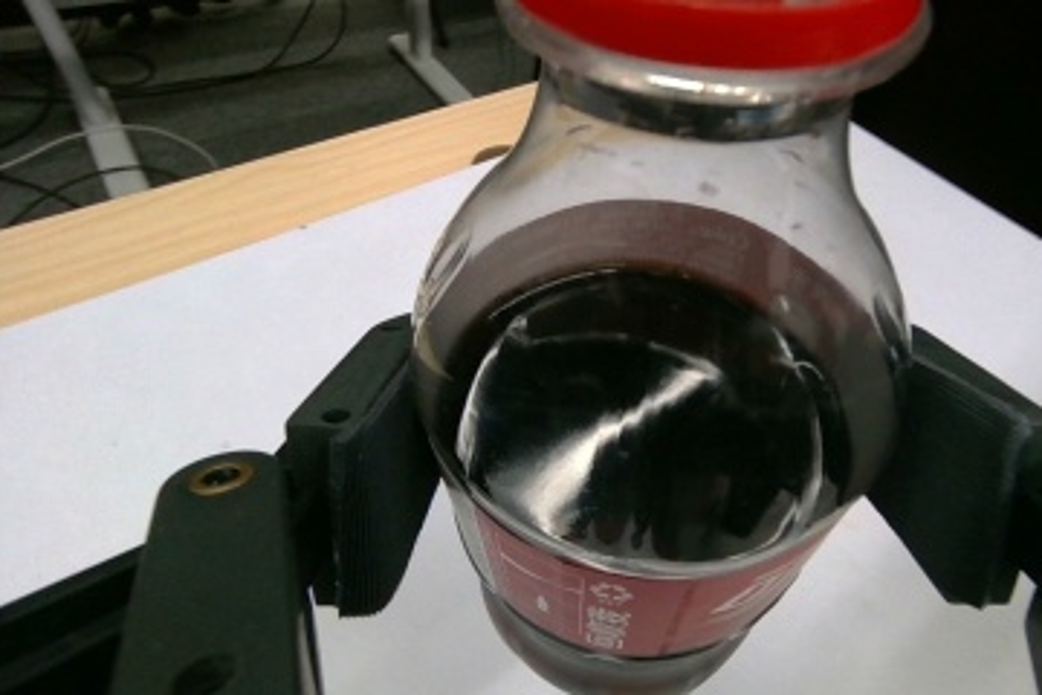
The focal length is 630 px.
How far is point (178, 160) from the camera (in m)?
1.290
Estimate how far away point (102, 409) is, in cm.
25.4
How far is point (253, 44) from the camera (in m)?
1.605
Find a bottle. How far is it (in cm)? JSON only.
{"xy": [661, 346], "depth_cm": 6.7}
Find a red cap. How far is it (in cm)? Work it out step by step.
Pixel: (756, 36)
Edges: (574, 34), (904, 34)
Apparent size = 904 − 574 = 330 px
Actual size ≈ 2.7 cm
Distance = focal length × actual size ÷ apparent size = 630 × 2.7 ÷ 330 = 5.2 cm
